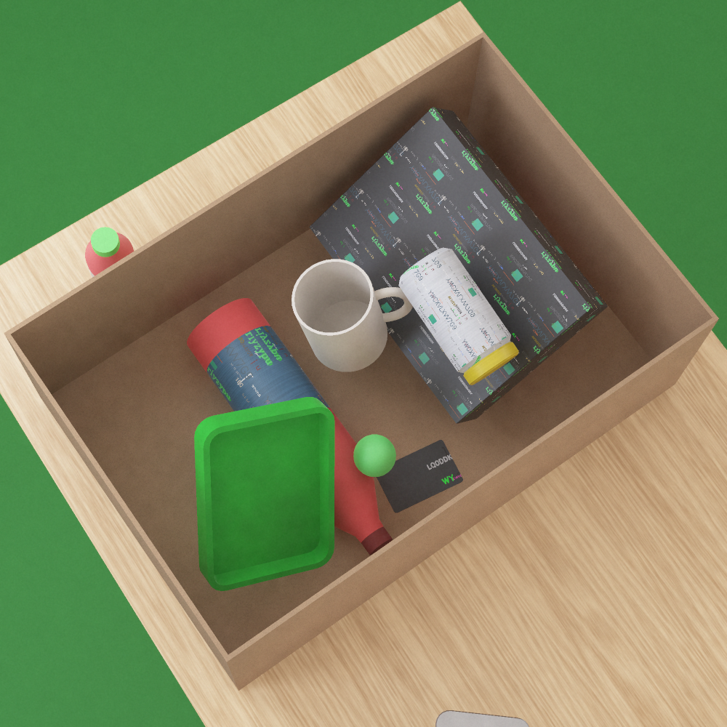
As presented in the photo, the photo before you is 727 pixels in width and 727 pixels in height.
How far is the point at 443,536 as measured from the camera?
5.660ft

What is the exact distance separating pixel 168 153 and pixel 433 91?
4.114 feet

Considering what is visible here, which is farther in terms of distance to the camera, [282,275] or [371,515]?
[282,275]

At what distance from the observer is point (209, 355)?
69.84 inches

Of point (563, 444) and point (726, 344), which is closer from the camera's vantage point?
point (563, 444)

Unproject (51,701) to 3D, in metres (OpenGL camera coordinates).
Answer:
(-0.509, -0.551, -2.643)

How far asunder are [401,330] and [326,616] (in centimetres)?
32.6

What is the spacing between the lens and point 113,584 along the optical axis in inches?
106.53

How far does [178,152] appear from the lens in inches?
116.44

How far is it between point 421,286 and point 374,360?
0.458 ft

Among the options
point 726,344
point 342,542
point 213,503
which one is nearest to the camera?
point 213,503

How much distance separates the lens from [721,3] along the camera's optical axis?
10.102ft

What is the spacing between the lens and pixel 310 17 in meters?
3.05

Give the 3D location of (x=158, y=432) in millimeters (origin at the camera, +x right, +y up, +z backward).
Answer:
(-230, -77, -1820)

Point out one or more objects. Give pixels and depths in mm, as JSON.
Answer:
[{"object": "card", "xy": [419, 476], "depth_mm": 1809}, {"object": "box", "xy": [485, 235], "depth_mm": 1730}]

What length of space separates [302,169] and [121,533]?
1.462ft

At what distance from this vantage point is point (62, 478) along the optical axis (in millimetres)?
1804

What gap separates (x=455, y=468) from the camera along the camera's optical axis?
181.3cm
